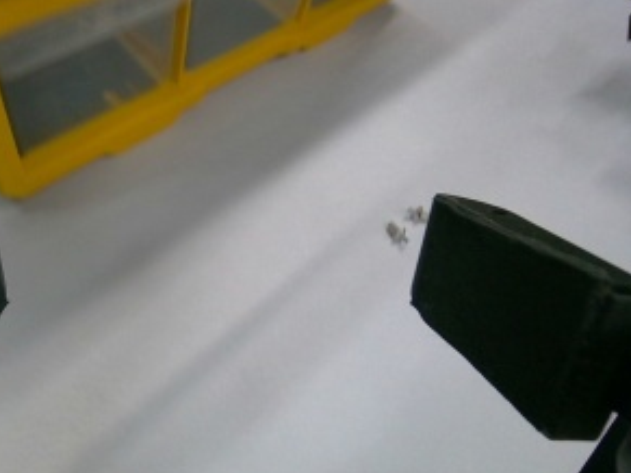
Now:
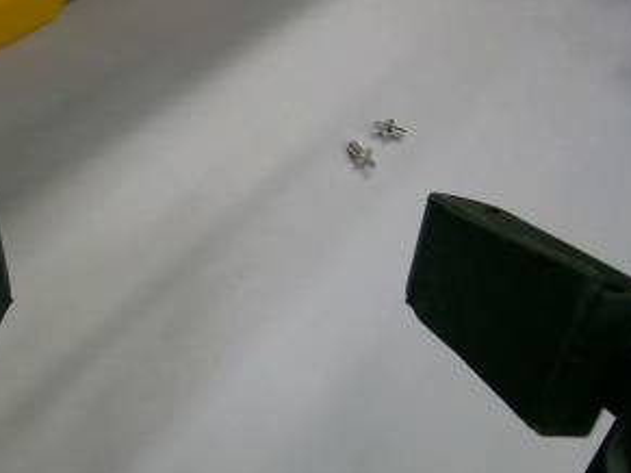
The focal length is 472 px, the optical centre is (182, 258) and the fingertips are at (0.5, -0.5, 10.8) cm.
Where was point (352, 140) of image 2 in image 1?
[391, 221]
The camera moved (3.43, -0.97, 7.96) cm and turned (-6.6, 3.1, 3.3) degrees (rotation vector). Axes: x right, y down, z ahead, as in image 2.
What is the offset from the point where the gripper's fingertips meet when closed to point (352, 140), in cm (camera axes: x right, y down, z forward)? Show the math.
Match in image 1: (391, 221)
Lens distortion: small
With the camera's turn undone = (391, 221) rotated by (6.6, -3.1, -3.3) degrees = (360, 156)
Parallax in y = 156 - 140 = 16 px
Pixels from centre = 156 - 258 = -102 px
Depth = (focal length · move down - pixels from centre · move ahead) / parallax = (472 · (-0.97) - (-102) · 7.96) / 16 = (-457.84 - (-811.92)) / 16 = 354.08 / 16 = 22.1 cm
Right of the camera = (x - centre x) · depth / focal length = (352 - 182) · 22.1 / 472 = 8.0 cm
Down from the camera = (y - centre y) · depth / focal length = (140 - 258) · 22.1 / 472 = -5.5 cm
From the fingertips = (right, down, depth) - fingertips = (8.0, -5.5, 22.1) - (0.5, -0.5, 10.8) = (7.5, -5.0, 11.3) cm
Between the fingers? no
